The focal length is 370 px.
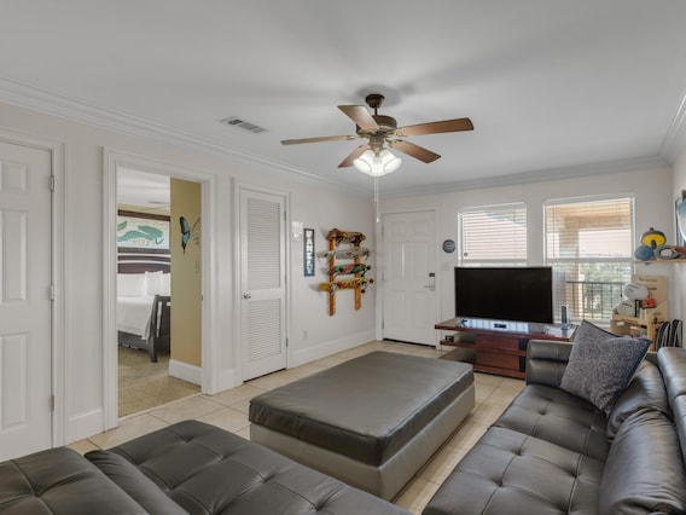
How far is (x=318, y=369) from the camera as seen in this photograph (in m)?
4.52

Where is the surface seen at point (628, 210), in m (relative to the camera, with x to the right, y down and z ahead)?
(3.32, -0.54, 4.11)

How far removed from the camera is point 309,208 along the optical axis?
16.1 ft

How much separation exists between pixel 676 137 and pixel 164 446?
176 inches

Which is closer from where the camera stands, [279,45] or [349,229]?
[279,45]

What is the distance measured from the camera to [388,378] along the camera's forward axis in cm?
259

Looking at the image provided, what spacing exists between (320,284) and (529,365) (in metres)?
2.96

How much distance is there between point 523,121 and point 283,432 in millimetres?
2935

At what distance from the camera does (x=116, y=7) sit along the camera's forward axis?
5.63 feet

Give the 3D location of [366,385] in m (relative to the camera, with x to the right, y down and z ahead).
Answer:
(0.16, 0.87, 2.50)

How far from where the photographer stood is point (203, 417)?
3.18m

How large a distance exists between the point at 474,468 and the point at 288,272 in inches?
133

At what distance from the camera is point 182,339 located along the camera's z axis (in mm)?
4294

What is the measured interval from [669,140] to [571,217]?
1330mm

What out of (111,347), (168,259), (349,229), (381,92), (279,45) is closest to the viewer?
(279,45)

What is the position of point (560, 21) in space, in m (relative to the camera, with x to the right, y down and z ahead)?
(1.06, -1.15, 1.74)

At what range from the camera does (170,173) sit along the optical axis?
342 centimetres

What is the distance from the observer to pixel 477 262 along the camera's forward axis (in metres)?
5.17

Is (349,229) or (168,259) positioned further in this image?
(168,259)

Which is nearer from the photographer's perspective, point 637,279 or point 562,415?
point 562,415

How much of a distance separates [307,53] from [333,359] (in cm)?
383

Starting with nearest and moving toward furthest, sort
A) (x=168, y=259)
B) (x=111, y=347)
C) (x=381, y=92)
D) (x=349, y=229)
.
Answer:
1. (x=381, y=92)
2. (x=111, y=347)
3. (x=349, y=229)
4. (x=168, y=259)

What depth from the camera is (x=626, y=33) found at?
182cm
